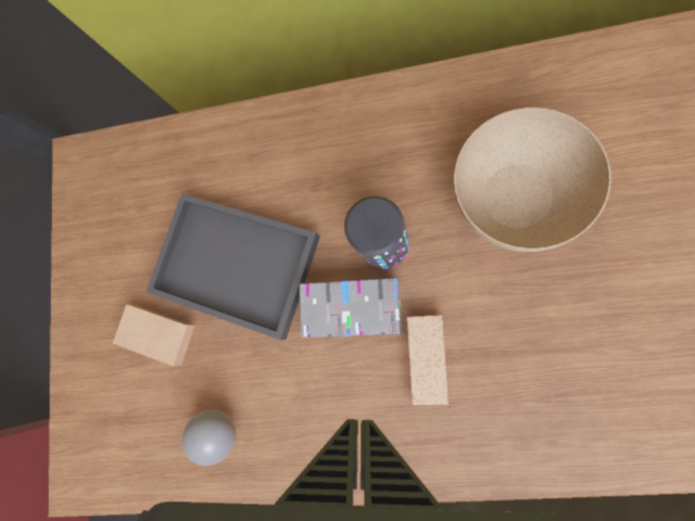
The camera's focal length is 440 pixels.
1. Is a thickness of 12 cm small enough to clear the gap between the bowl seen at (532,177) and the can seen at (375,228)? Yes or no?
no
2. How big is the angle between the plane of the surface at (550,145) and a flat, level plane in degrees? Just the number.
51
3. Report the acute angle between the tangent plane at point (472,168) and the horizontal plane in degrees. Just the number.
49
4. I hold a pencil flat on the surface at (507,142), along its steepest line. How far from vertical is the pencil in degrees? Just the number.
40
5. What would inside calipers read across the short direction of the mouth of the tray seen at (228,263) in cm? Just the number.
13
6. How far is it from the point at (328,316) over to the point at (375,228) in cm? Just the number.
14
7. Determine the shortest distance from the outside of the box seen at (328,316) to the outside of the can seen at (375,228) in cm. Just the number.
2
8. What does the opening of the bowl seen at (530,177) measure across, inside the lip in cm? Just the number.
16
